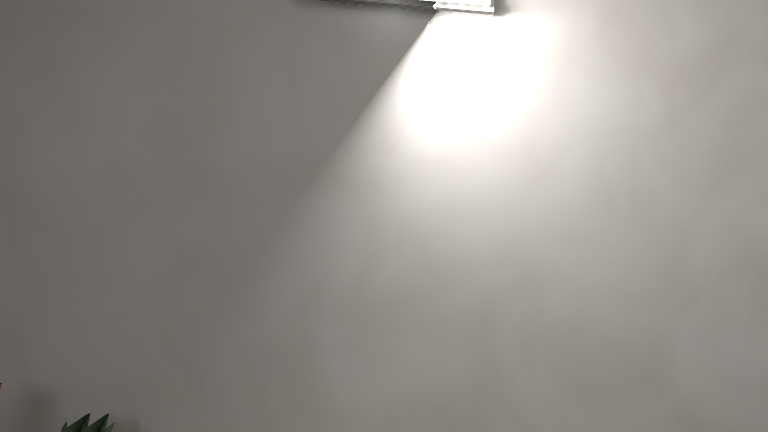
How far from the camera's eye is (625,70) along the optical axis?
1783 mm

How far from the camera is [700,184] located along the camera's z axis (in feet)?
5.982

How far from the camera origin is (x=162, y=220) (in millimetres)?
1686

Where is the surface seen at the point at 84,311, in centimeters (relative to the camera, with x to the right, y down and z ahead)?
(-87.2, 27.8, 167.9)

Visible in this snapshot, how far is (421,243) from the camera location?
175.5 centimetres

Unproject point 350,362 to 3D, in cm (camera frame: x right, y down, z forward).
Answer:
(-10.2, 44.6, 175.5)

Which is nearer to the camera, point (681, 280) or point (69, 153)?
point (69, 153)

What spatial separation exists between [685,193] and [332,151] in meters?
1.116

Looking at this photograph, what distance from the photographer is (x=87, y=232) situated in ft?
5.476

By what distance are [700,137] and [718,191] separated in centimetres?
18.2

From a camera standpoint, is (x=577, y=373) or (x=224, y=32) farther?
(x=577, y=373)

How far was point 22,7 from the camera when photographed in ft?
5.325

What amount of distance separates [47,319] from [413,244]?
1089 millimetres

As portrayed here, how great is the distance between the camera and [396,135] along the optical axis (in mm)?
1732

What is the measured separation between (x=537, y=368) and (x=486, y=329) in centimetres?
20.8

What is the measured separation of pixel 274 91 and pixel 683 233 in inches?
52.94

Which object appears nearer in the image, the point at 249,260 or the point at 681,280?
the point at 249,260

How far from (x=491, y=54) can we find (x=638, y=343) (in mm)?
1019

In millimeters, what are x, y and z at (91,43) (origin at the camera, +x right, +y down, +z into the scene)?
(-834, -492, 1644)

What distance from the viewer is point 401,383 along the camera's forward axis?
1.772 meters

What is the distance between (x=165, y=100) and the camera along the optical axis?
5.477 ft
